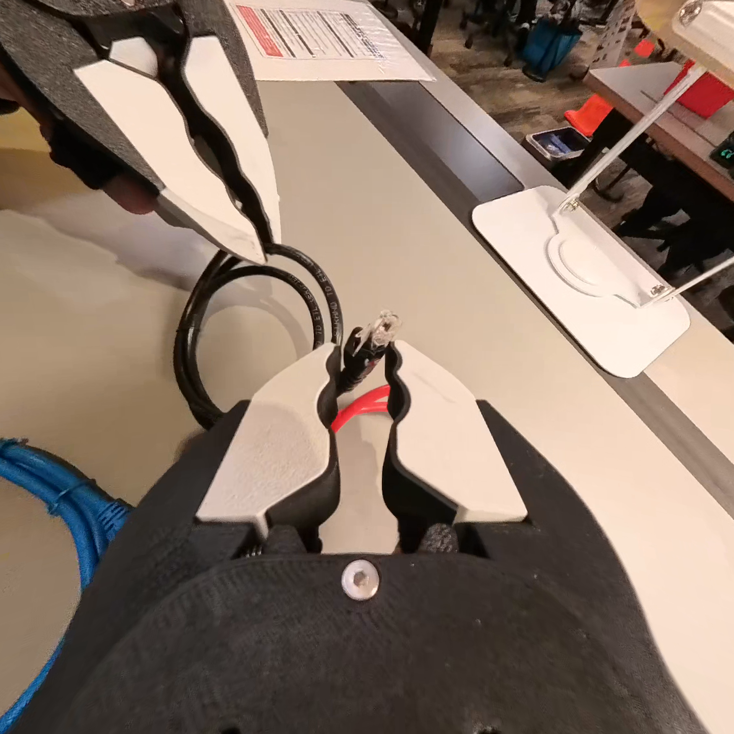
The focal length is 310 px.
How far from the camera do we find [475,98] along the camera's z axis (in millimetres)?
2408

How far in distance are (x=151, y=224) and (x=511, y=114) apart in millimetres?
3166

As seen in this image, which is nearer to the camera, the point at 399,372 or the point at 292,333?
the point at 399,372

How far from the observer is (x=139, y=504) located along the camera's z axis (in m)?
0.07

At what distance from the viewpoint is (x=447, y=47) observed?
2699mm

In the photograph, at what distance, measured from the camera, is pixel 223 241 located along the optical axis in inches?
6.16

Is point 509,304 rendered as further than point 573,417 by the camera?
Yes

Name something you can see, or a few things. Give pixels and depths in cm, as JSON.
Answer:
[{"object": "printed sheet", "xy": [325, 39], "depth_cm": 42.1}]

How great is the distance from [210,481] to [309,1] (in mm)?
693

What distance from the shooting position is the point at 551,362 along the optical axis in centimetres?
26.8

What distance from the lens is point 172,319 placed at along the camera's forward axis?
0.21m

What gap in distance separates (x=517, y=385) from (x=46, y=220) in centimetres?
37.5

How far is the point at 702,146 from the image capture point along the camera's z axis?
1027mm

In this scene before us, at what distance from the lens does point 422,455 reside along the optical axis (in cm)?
7.6

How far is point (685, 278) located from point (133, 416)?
105.98 inches

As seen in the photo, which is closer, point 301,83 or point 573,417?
point 573,417

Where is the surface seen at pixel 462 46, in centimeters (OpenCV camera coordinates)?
(85.9, -288.9, 277.2)

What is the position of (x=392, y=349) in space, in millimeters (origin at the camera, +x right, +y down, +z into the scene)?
(10, -7, 120)
